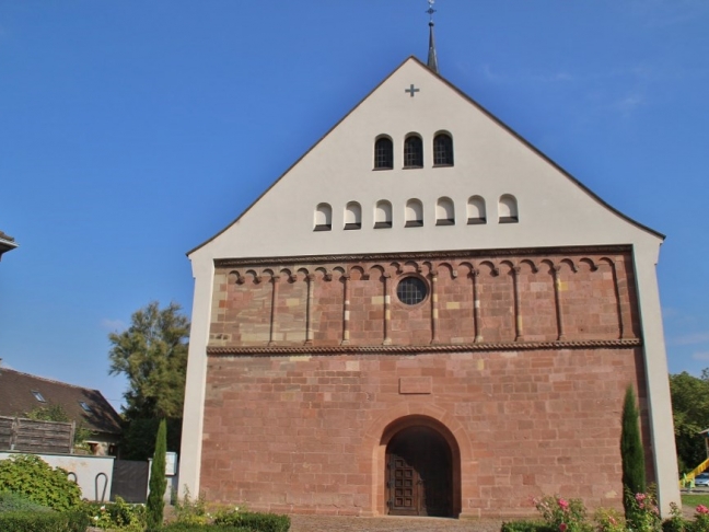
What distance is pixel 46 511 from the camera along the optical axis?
12.8 metres

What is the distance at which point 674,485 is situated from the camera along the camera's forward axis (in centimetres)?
1584

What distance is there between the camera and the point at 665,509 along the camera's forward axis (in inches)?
619

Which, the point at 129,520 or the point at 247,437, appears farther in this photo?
the point at 247,437

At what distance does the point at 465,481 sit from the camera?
55.0 ft

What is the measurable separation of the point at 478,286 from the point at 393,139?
5070 millimetres

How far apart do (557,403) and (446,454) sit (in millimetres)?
3174

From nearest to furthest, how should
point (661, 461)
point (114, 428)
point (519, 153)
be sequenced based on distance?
point (661, 461)
point (519, 153)
point (114, 428)

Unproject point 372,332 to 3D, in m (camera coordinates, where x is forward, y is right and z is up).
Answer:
(18.44, 0.49, -1.81)

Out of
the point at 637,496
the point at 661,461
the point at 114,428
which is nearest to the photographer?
the point at 637,496

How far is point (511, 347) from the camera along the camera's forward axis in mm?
17612

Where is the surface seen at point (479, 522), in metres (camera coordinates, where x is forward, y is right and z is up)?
(15.93, 2.95, -6.05)

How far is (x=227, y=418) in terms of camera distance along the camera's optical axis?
18.4 meters

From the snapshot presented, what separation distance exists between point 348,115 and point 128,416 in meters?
28.3

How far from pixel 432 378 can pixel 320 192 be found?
6.32 metres

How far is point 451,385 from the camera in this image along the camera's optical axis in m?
17.6

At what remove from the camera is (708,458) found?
43657 mm

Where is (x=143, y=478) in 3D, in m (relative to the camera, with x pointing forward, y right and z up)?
(24.35, -7.62, -7.70)

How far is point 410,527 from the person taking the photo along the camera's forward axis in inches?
598

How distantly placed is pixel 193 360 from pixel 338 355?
4116 millimetres

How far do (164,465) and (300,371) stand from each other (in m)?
4.68

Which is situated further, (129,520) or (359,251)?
(359,251)

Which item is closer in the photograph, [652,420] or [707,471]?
[652,420]
